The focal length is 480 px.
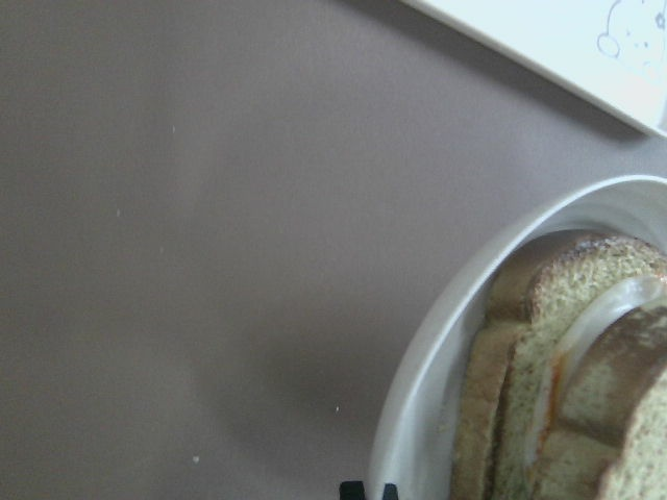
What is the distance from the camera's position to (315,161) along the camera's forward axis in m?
0.228

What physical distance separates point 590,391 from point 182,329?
0.155 meters

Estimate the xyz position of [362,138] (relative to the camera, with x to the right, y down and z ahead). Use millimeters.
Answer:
(14, -56, 236)

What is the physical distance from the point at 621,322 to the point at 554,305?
1.9 cm

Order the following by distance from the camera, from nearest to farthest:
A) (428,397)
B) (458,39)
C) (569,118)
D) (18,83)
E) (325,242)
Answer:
(428,397), (18,83), (325,242), (458,39), (569,118)

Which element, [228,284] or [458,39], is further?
[458,39]

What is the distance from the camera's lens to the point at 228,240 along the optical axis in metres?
0.214

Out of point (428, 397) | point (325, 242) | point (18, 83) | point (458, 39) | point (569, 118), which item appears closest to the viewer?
point (428, 397)

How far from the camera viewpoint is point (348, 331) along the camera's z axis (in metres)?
0.239

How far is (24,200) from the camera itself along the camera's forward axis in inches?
7.21

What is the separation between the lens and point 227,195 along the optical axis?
0.213m

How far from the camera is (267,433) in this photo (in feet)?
0.740

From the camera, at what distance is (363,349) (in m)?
0.243

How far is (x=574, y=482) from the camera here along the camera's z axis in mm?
127

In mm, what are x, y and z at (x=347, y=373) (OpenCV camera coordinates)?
(7, 60, 240)

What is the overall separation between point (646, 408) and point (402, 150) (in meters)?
0.158

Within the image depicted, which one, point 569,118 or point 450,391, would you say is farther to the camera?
point 569,118

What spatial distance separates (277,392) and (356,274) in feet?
0.221

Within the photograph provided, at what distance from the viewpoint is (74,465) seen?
19.5 cm

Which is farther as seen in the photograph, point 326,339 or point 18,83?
point 326,339

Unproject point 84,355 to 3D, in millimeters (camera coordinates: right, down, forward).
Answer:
(-100, 41, 194)

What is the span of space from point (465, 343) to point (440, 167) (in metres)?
0.124

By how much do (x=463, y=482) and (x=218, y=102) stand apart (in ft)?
0.567
